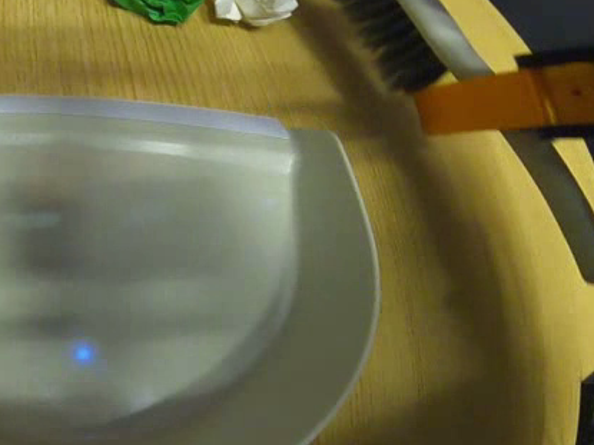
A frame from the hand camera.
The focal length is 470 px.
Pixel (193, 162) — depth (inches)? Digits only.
6.9
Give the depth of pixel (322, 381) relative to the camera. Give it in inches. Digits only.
5.7
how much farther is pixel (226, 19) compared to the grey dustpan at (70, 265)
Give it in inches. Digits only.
4.6
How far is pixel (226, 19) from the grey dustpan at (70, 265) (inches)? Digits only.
7.9
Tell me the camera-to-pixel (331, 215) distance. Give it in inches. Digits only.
7.3
